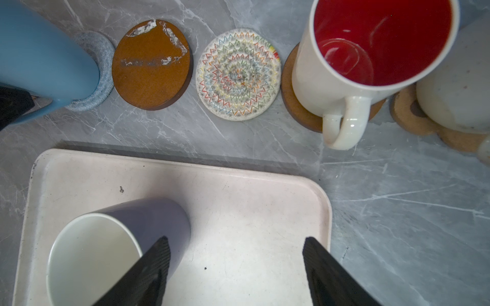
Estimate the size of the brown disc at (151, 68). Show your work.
True size ≈ 11.0 cm
Edge pixels: (141, 108), (165, 21)
Apparent size = √((165 - 141)² + (108 - 21)²) = 90 px
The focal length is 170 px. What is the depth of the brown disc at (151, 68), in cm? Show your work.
Distance = focal length × true size / apparent size = 170 × 11.0 / 90 = 20.8 cm
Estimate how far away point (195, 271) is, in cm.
20.2
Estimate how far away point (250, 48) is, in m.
0.207
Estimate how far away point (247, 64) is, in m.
0.206
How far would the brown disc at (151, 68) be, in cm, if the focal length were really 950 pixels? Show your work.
Distance = focal length × true size / apparent size = 950 × 11.0 / 90 = 116.1 cm
